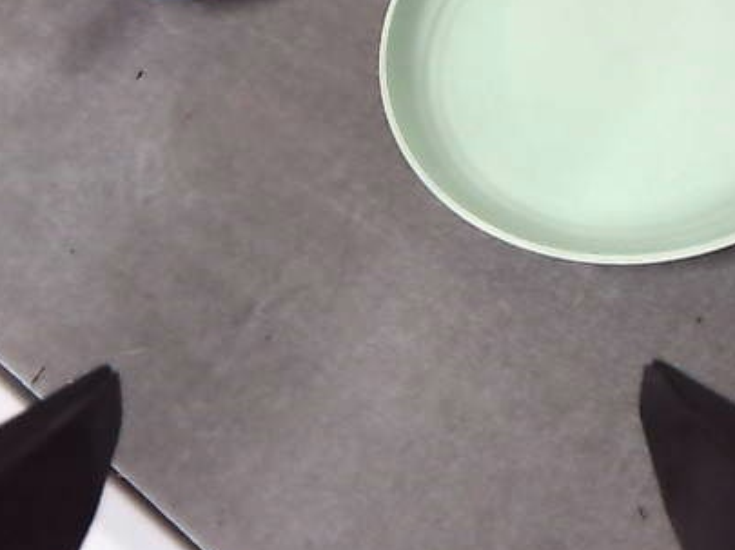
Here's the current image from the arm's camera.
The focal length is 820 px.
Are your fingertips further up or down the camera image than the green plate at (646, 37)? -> Down
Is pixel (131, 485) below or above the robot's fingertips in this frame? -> Below
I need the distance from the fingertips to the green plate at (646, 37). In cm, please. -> Approx. 26.5 cm
